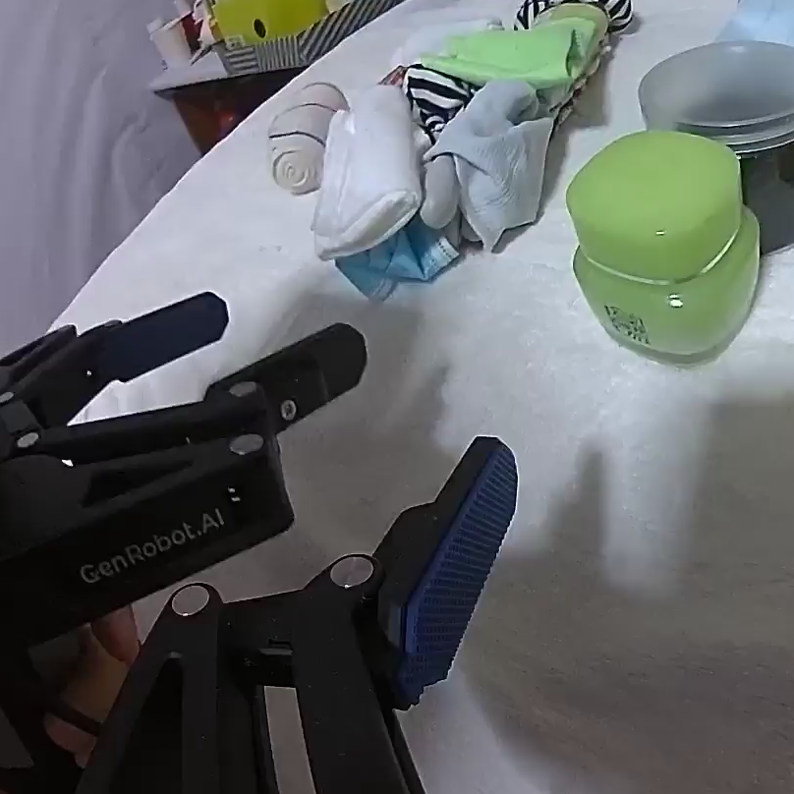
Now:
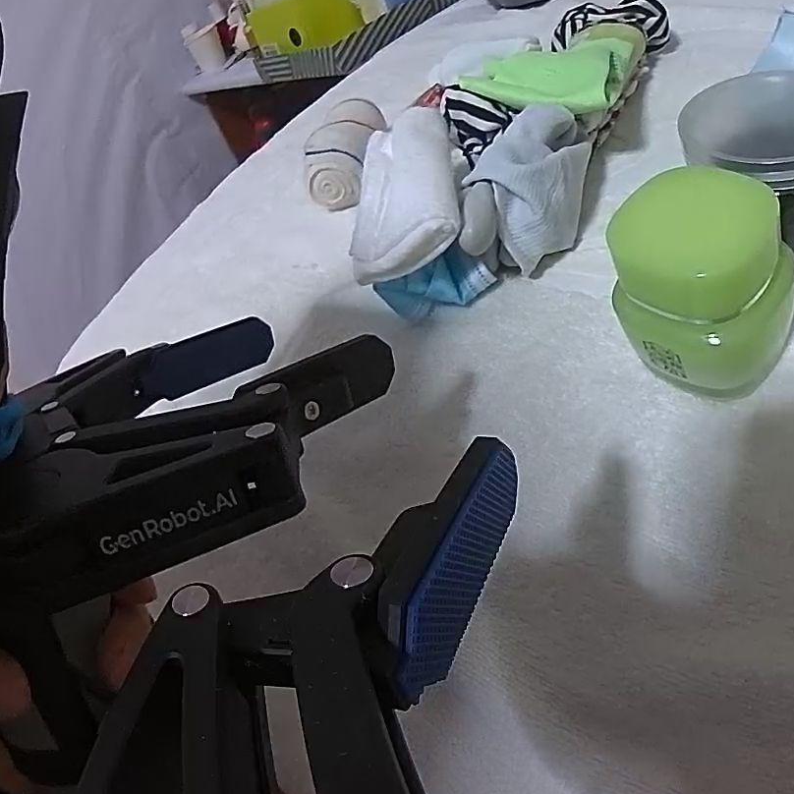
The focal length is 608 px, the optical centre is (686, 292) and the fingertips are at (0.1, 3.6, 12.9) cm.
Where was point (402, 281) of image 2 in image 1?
[364, 256]
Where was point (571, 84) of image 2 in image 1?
[533, 60]
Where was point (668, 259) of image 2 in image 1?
[629, 220]
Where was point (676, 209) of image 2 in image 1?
[637, 171]
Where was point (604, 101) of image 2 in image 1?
[566, 76]
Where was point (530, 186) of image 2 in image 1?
[491, 158]
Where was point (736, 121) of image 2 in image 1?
[698, 87]
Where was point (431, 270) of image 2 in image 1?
[393, 245]
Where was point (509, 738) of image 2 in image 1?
[479, 719]
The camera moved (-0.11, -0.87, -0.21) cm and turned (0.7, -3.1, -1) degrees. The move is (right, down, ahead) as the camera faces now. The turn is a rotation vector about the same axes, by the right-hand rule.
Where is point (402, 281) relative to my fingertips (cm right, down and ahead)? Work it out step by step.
Same point in image 1: (364, 256)
Lens distortion: too large to triangulate
Depth ≈ 22.5 cm
Right of the camera ≈ -11.4 cm
Down from the camera ≈ -0.4 cm
From the fingertips = (right, down, depth) - fingertips = (-11.4, -0.4, 22.5) - (0.1, 3.6, 12.9) = (-11.5, -4.0, 9.6) cm
Between the fingers? no
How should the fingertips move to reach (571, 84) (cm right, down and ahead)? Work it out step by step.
Same point in image 1: (533, 60)
Lens distortion: too large to triangulate
Depth ≈ 27.1 cm
Right of the camera ≈ -5.4 cm
Down from the camera ≈ -9.8 cm
From the fingertips = (right, down, depth) - fingertips = (-5.4, -9.8, 27.1) - (0.1, 3.6, 12.9) = (-5.5, -13.4, 14.2) cm
Between the fingers? no
